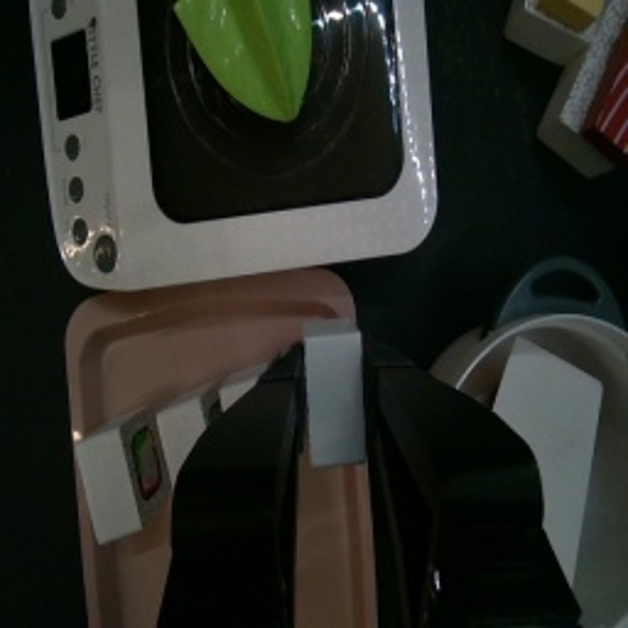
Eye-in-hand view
[request] Length of the straight line joining the point at (491, 219) and the point at (187, 244) (m)?
[reply] About 0.166 metres
[request] Which is closer to where the photo was taken from, the point at (403, 190) or the point at (329, 558)?
[reply] The point at (403, 190)
[request] Depth to the point at (45, 413), please. I need it in m.
[reply] About 0.216 metres
[request] In this picture, how far from the camera is the point at (509, 91) (m)?
[reply] About 0.217 metres
[request] How much distance lies between the point at (28, 410) and the point at (403, 190), point to point (m)?
[reply] About 0.225 metres
[request] closer one? the point at (187, 244) / the point at (491, 219)
[reply] The point at (187, 244)
